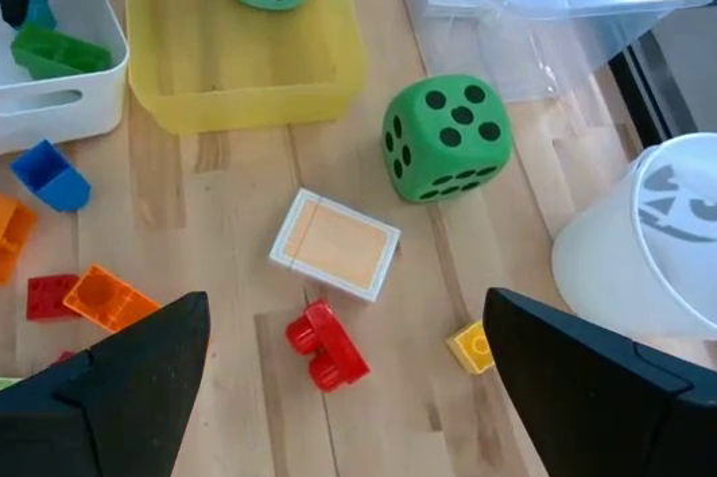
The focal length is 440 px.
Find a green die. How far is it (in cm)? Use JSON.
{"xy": [448, 135], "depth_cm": 32.3}
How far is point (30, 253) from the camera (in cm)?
34.6
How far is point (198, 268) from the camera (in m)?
0.356
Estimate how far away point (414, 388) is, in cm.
34.5
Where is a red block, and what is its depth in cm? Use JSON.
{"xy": [316, 334], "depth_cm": 32.1}
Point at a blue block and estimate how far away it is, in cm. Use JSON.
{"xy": [43, 170], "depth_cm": 32.3}
